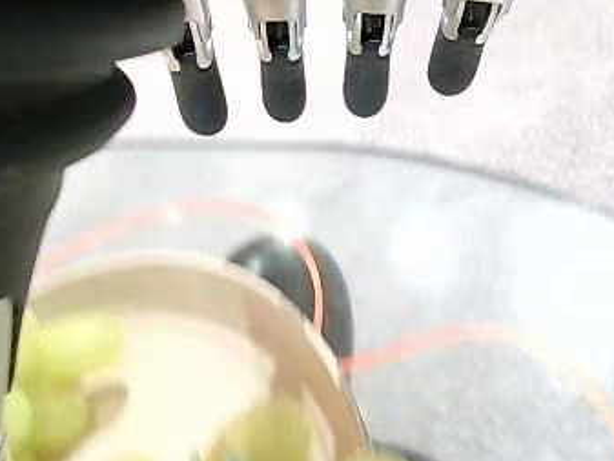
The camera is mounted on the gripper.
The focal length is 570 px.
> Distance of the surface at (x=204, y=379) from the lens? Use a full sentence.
In camera coordinates, the surface at (x=204, y=379) has a depth of 22.9 cm.
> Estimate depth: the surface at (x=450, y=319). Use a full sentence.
The camera is separated from the surface at (x=450, y=319) by 63.4 cm.
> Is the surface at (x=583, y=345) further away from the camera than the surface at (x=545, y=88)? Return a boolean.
False
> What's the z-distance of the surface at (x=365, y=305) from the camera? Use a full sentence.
In camera coordinates, the surface at (x=365, y=305) has a depth of 66.3 cm.
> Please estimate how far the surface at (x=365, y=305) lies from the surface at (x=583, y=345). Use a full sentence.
The surface at (x=583, y=345) lies at a distance from the surface at (x=365, y=305) of about 23.1 cm.
